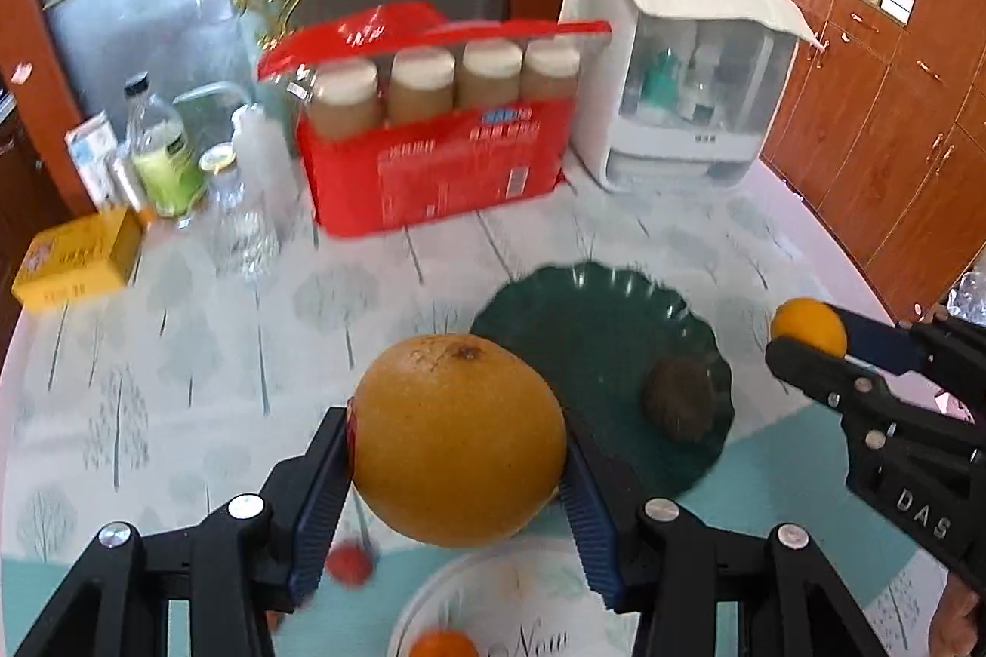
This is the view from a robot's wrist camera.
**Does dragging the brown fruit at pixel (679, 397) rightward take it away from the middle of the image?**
Yes.

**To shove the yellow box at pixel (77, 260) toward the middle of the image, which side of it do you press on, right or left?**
Left.

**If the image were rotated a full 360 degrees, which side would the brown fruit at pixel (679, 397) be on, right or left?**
Right.

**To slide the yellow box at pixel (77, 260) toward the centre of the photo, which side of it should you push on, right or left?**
Left.

